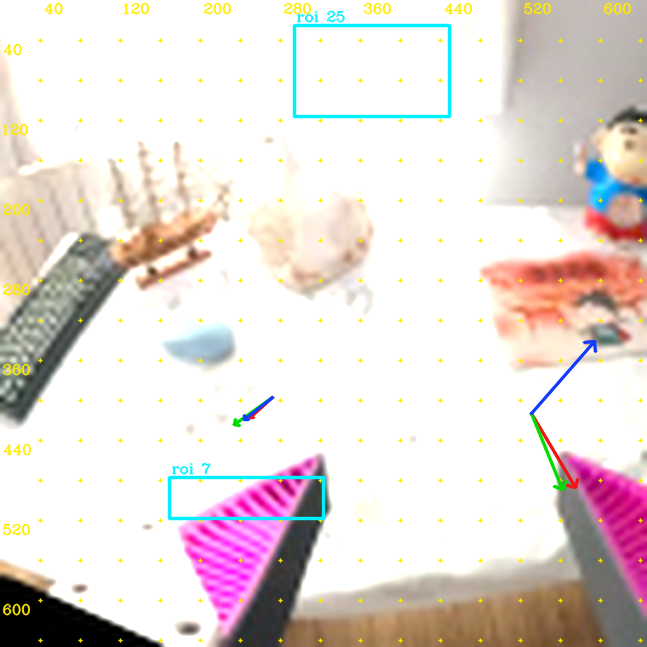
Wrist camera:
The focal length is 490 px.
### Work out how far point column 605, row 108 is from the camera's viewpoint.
81.5 cm

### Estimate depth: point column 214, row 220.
72.2 cm

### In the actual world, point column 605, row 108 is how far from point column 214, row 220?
79.8 cm

